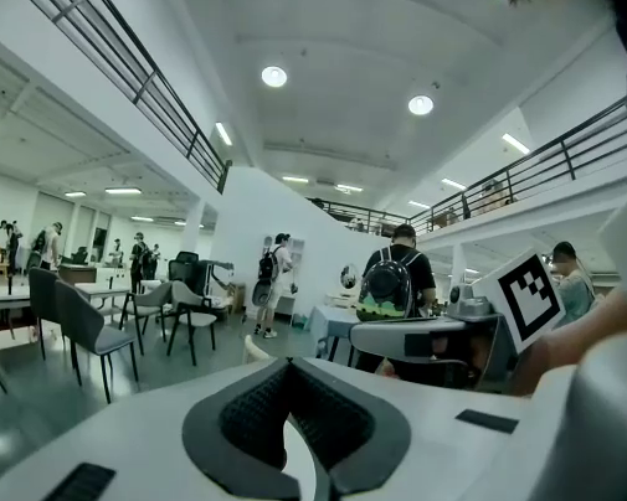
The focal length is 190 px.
Range to the spot at pixel 117,259 (m)? Tell me briefly.

About 4.36 meters from the camera.

How much distance separates the camera from the spot at pixel 237,206 (m)? Tell me briefly.

About 4.66 meters.

How far are the spot at pixel 237,206 and the spot at pixel 286,112 from each other (m)? Tell me briefly.

It's about 3.73 meters.

how far away is the spot at pixel 314,225 from the camera in this shot
Answer in m. Tell me briefly.

Estimated at 4.76 meters.

how far the spot at pixel 117,259 from the spot at pixel 307,293
Answer in m. Tell me briefly.

My estimate is 6.45 meters.

Taking the spot at pixel 293,335 as the closer one, how much farther is the spot at pixel 286,112 (m)? Tell me briefly.

Something like 2.20 meters.

